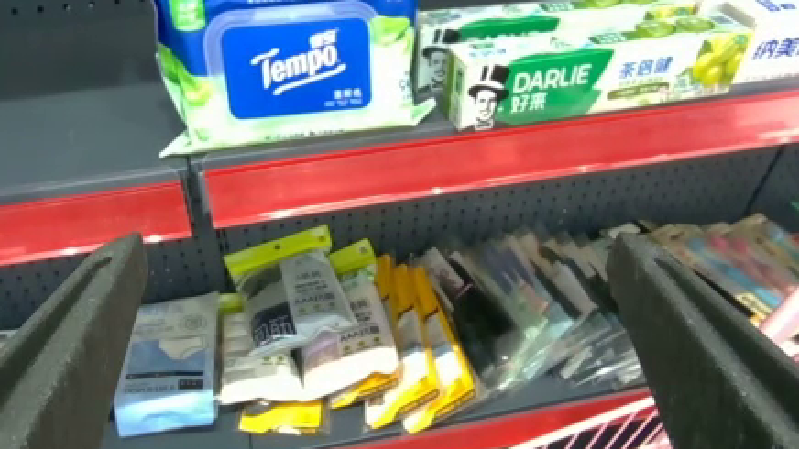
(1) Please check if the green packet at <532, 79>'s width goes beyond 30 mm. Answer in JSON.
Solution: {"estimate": true}
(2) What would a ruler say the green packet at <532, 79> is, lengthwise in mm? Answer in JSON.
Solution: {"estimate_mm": 224}
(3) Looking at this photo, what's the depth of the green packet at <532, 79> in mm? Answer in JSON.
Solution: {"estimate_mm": 412}
